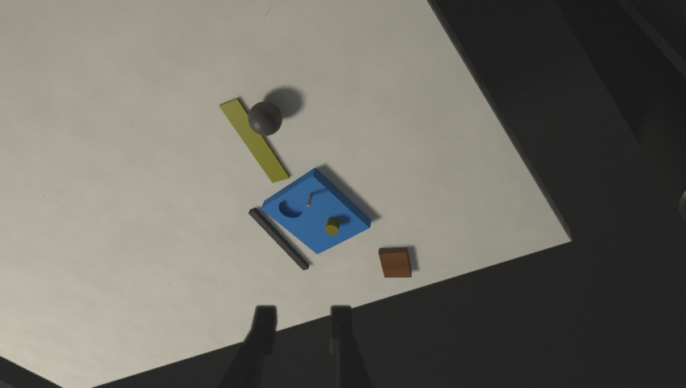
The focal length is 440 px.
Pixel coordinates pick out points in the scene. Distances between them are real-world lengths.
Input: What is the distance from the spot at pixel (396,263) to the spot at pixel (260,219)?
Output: 21.3 cm.
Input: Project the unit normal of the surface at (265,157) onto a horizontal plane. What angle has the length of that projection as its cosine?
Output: 90 deg.
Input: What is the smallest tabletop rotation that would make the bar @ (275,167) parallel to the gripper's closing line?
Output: 64 deg.
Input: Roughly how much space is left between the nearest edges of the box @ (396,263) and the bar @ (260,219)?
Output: 12.1 cm.
